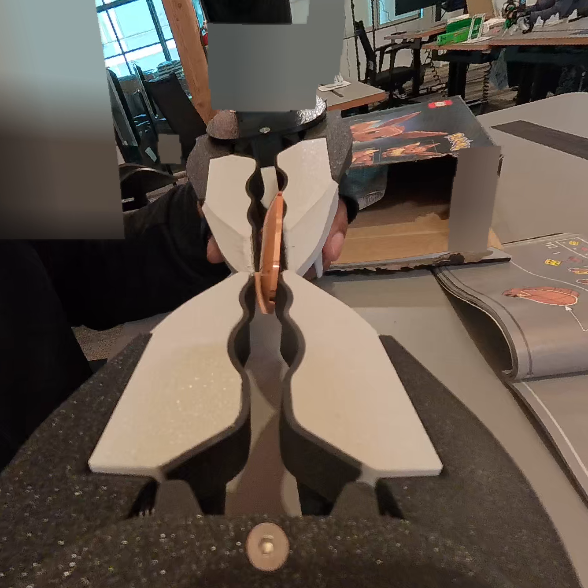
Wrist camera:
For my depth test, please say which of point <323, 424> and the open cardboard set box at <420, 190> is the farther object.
The open cardboard set box at <420, 190>.

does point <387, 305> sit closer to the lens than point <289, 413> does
Nope.

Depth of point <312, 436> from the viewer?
69 mm.

